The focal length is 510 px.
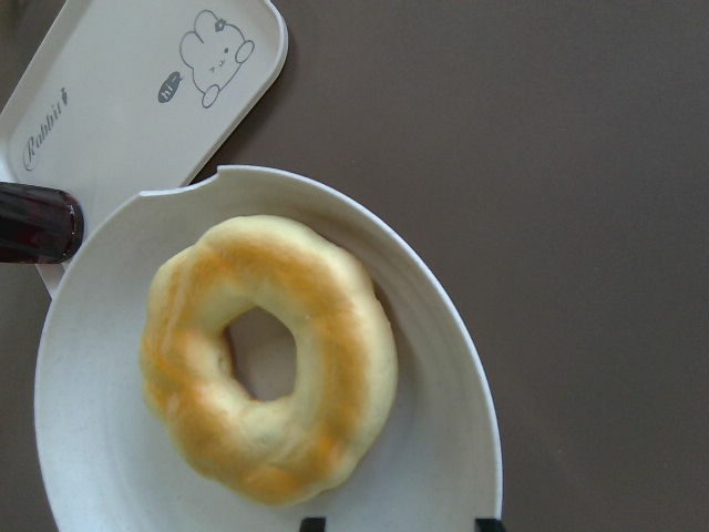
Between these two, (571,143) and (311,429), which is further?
(571,143)

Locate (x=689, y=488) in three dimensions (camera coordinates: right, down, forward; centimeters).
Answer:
(15.7, 10.5, 24.0)

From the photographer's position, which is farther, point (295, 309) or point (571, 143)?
point (571, 143)

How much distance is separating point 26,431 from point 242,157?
0.35 metres

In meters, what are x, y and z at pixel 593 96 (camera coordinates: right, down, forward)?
(0.122, -0.086, 0.262)

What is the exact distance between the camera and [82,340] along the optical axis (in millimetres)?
231

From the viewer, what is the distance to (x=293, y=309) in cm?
17.9

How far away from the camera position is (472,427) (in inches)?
6.63

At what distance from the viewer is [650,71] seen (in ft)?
0.82

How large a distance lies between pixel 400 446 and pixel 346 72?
237 mm

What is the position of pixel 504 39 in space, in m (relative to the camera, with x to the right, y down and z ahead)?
(0.082, -0.125, 0.284)

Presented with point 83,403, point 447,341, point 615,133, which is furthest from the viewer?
point 615,133

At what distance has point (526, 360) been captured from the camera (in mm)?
275

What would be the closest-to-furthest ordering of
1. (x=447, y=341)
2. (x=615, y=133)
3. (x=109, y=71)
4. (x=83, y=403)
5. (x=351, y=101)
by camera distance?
(x=447, y=341)
(x=83, y=403)
(x=615, y=133)
(x=351, y=101)
(x=109, y=71)

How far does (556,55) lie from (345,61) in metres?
0.13

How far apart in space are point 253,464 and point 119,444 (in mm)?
90

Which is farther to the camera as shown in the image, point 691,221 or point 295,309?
point 691,221

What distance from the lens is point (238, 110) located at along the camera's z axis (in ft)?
1.18

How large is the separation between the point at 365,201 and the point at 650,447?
0.20 meters

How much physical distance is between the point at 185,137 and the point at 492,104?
23.2 cm

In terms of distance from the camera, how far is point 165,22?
1.331ft

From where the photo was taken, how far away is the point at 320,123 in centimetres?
33.8

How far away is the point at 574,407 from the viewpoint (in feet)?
0.86
